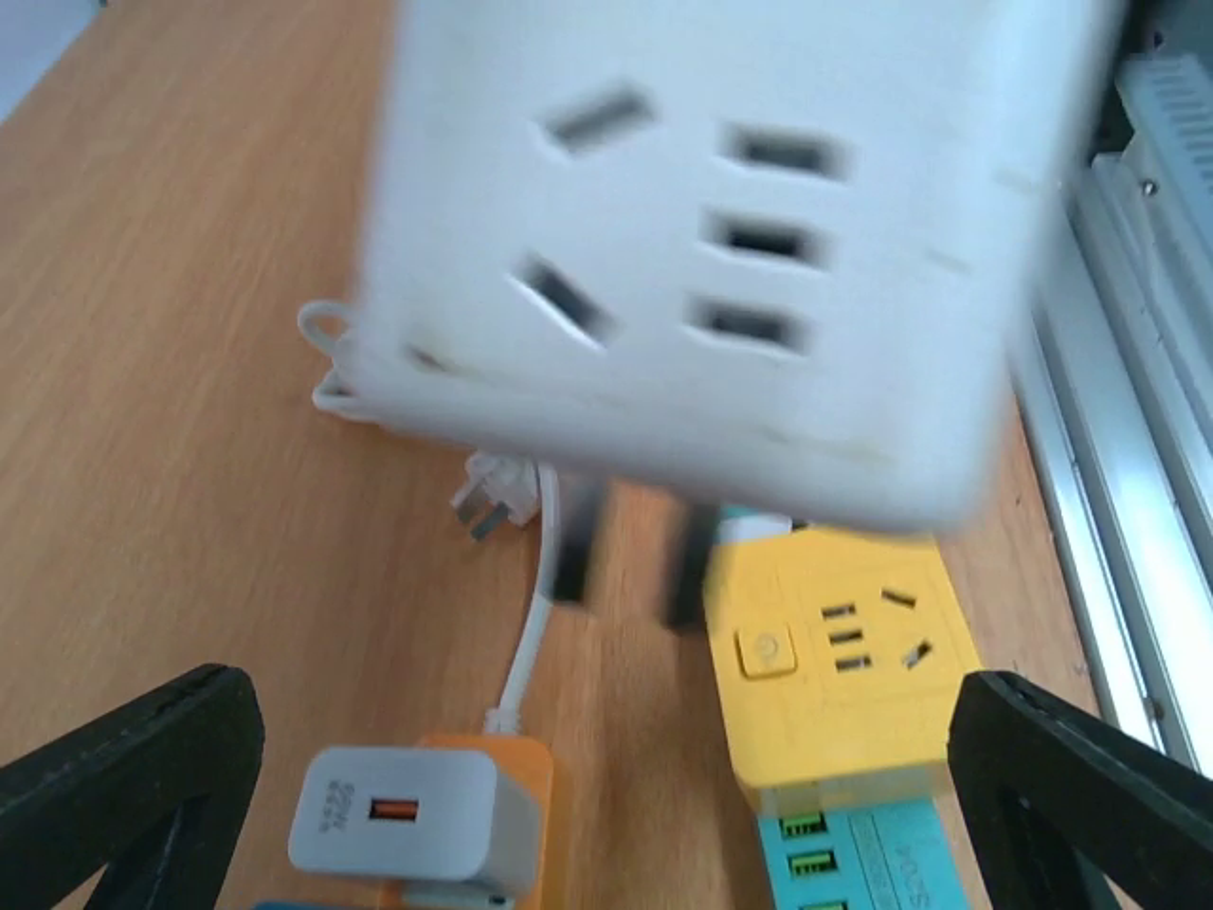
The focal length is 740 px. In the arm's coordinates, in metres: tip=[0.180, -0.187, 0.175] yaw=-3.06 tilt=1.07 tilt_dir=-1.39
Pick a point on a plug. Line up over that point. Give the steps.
Plug: at (484, 509)
Going straight down, the gripper lands at: (701, 859)
Error right in the picture ≈ -0.081 m
Error up in the picture ≈ 0.127 m
Picture right, in the arm's axes = (cos(yaw), sin(yaw)) = (cos(-3.06), sin(-3.06)) = (-0.997, -0.082)
Picture up, in the arm's axes = (-sin(yaw), cos(yaw)) = (0.082, -0.997)
Move = error right × picture right + error up × picture up = -0.081 × (-0.997, -0.082) + 0.127 × (0.082, -0.997) = (0.091, -0.120) m
New position = tip + move = (0.180, -0.187) + (0.091, -0.120) = (0.271, -0.307) m
Length of the move = √(0.091² + (-0.120)²) = 0.151 m
Already lined up (within 0.02 m)? 0.151 ≥ 0.02, so no
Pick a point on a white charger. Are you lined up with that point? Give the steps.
White charger: at (398, 819)
Going straight down, the gripper lands at: (701, 859)
Error right in the picture ≈ -0.066 m
Error up in the picture ≈ 0.000 m
Picture right, in the arm's axes = (cos(yaw), sin(yaw)) = (cos(-3.06), sin(-3.06)) = (-0.997, -0.082)
Picture up, in the arm's axes = (-sin(yaw), cos(yaw)) = (0.082, -0.997)
Move = error right × picture right + error up × picture up = -0.066 × (-0.997, -0.082) + 0.000 × (0.082, -0.997) = (0.066, 0.005) m
New position = tip + move = (0.180, -0.187) + (0.066, 0.005) = (0.246, -0.182) m
Length of the move = √(0.066² + 0.005²) = 0.066 m
Lined up (within 0.02 m)? 0.066 ≥ 0.02, so no
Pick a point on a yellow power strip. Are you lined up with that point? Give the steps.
Yellow power strip: at (844, 656)
Going straight down, the gripper lands at: (701, 859)
Error right in the picture ≈ 0.042 m
Error up in the picture ≈ 0.033 m
Picture right, in the arm's axes = (cos(yaw), sin(yaw)) = (cos(-3.06), sin(-3.06)) = (-0.997, -0.082)
Picture up, in the arm's axes = (-sin(yaw), cos(yaw)) = (0.082, -0.997)
Move = error right × picture right + error up × picture up = 0.042 × (-0.997, -0.082) + 0.033 × (0.082, -0.997) = (-0.039, -0.036) m
New position = tip + move = (0.180, -0.187) + (-0.039, -0.036) = (0.141, -0.223) m
Length of the move = √((-0.039)² + (-0.036)²) = 0.053 m
Lined up (within 0.02 m)? 0.053 ≥ 0.02, so no
